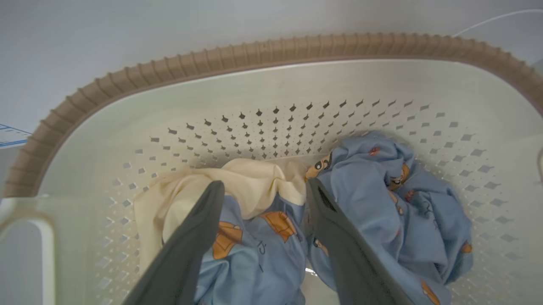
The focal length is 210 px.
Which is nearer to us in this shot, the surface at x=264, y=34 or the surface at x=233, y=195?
surface at x=264, y=34
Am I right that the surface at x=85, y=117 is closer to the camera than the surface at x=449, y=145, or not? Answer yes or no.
Yes
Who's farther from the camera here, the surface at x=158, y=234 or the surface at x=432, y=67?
surface at x=158, y=234
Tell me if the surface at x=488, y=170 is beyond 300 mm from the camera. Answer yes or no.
No
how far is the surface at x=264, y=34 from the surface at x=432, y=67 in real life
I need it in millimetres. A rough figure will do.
96
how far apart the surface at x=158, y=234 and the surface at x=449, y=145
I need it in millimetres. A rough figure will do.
229
